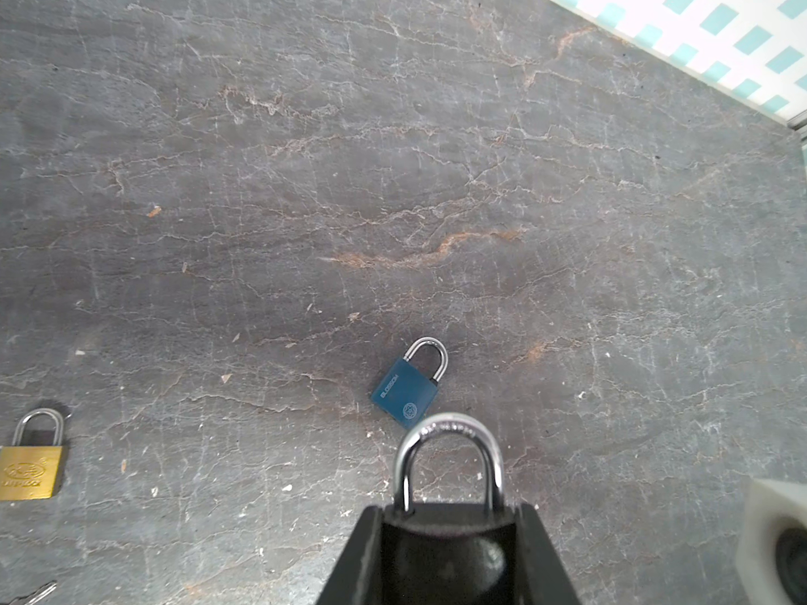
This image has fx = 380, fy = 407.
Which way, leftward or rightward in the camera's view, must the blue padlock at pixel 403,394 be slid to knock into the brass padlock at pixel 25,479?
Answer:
leftward
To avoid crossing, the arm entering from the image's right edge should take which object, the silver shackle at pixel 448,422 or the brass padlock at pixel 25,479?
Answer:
the silver shackle
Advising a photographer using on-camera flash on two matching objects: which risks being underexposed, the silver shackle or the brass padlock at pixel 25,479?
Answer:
the brass padlock
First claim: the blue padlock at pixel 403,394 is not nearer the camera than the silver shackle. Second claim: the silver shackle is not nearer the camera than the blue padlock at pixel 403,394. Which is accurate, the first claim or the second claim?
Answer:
the first claim
